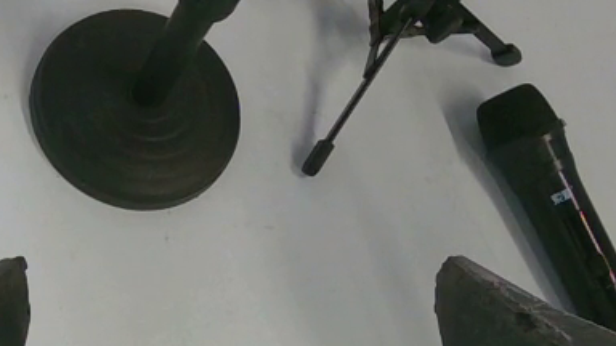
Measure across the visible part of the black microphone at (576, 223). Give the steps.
Real size ≈ 3.8 cm
Endpoints: (538, 241), (598, 214)
Apparent size = √((598 − 538)² + (241 − 214)²) = 66 px
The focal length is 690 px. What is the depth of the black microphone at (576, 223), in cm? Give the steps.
Depth = focal length × real size ÷ apparent size = 690 × 3.8 ÷ 66 = 39.7 cm
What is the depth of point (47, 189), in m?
0.335
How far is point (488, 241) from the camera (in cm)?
42.8
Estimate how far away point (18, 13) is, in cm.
36.0
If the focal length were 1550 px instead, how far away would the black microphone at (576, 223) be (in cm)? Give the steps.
Depth = focal length × real size ÷ apparent size = 1550 × 3.8 ÷ 66 = 89.2 cm
